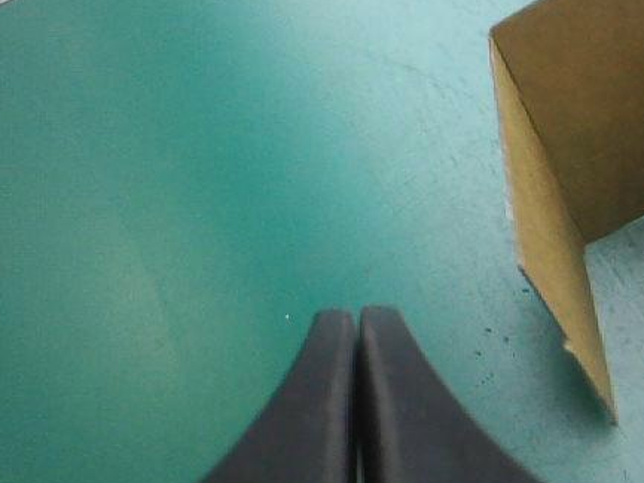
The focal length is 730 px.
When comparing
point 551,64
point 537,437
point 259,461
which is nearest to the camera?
point 259,461

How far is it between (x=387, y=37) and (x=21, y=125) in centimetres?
29.4

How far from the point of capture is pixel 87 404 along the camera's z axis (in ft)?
1.553

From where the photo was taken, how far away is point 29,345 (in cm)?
50.4

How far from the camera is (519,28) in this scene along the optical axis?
27.9cm

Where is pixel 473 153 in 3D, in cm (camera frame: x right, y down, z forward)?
(9.2, -5.3, 43.9)

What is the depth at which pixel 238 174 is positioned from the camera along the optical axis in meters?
0.493

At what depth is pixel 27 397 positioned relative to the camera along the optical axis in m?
0.490

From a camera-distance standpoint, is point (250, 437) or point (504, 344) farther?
point (504, 344)

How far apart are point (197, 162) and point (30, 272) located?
13.8cm

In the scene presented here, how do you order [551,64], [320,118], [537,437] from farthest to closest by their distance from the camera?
[320,118], [537,437], [551,64]

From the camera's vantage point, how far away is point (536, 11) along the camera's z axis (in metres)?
0.274

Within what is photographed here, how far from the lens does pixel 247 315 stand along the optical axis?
1.497 feet

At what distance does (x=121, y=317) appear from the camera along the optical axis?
486 mm

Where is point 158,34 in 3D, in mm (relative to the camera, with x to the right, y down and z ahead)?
(-126, -160, 561)

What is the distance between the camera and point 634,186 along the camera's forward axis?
37.2 cm

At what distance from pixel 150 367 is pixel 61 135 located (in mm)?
203

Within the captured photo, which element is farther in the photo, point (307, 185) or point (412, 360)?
point (307, 185)

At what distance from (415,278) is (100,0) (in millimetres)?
363

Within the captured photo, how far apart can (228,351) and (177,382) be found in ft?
0.117

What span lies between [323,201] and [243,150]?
0.074 metres

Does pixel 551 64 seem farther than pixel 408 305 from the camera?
No

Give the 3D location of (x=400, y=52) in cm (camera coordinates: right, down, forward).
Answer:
(5.3, -12.6, 48.0)
